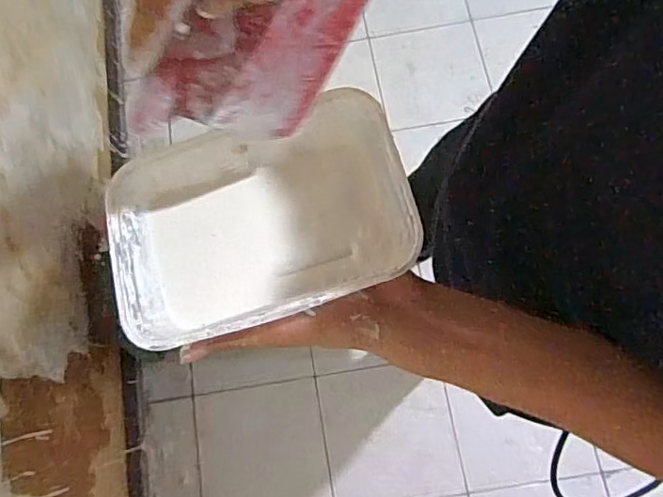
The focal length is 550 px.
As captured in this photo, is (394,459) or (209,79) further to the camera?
(394,459)

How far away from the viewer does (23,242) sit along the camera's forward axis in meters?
0.956

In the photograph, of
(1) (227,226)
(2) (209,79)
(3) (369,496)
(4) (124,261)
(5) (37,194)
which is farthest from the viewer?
(3) (369,496)

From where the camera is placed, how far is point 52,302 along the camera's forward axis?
1.018 m

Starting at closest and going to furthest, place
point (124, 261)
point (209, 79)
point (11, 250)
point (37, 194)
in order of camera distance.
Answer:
point (209, 79)
point (124, 261)
point (11, 250)
point (37, 194)

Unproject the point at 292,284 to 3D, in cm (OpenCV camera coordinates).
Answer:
(-2.5, 2.1, 34.0)

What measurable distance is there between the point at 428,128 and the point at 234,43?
1.328 m

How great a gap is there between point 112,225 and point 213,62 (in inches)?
5.26

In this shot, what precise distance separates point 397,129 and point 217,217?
1203 mm

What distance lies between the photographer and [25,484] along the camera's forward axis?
84.3 cm

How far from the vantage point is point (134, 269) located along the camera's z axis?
1.067 ft

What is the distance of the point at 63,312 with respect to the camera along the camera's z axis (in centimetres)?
105.2

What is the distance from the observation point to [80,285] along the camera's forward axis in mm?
1133

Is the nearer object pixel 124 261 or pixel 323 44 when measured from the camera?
pixel 323 44

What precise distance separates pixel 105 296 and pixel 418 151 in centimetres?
85.7

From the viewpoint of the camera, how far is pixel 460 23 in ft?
5.138

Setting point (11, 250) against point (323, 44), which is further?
point (11, 250)

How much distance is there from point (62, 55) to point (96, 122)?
200 millimetres

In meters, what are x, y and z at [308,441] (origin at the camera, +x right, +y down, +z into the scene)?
(-0.055, 0.443, 1.326)

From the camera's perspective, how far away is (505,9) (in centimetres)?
157.4

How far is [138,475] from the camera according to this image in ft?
4.184

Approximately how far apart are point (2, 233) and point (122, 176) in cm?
70.5

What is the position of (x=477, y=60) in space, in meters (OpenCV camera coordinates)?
(0.406, -0.530, 1.538)
